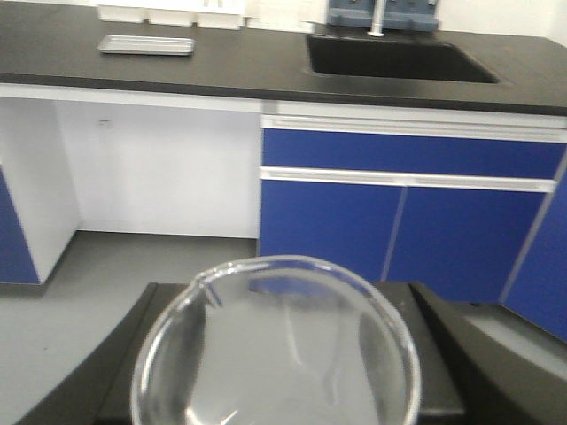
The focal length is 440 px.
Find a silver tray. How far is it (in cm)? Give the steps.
Pixel: (130, 44)
Opposite edges: (99, 43), (193, 47)
Size in pixels = √((193 - 99)² + (47 - 43)²) = 94 px
Physical size ≈ 24.9 cm
Distance = focal length × physical size / size in pixels = 440 × 24.9 / 94 = 116.6 cm
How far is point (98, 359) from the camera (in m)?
0.08
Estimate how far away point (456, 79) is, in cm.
135.6
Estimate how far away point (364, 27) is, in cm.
155.8
